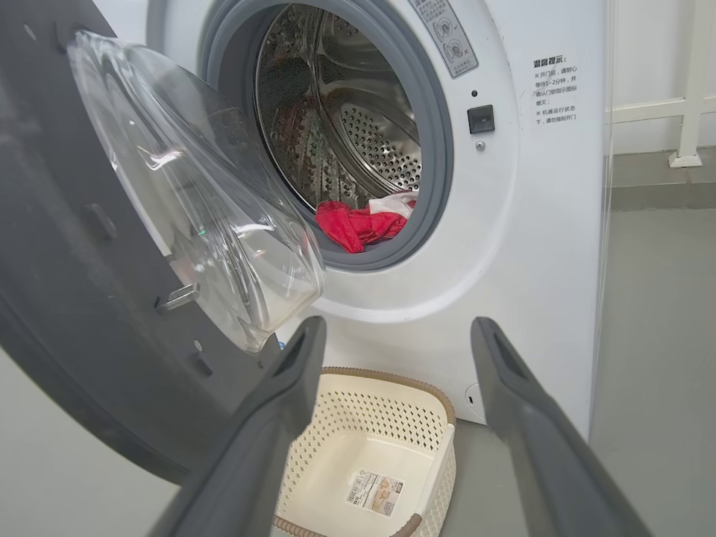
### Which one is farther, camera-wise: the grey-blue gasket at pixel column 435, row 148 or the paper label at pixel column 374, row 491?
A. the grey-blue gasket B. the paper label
B

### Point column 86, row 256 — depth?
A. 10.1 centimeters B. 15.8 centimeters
B

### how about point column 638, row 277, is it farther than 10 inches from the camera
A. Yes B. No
A

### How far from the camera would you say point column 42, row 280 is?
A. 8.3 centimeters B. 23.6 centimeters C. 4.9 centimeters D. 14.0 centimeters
D

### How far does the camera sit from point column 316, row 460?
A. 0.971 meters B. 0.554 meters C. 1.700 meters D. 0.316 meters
B

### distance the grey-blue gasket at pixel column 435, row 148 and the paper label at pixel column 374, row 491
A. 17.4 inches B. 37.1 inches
A

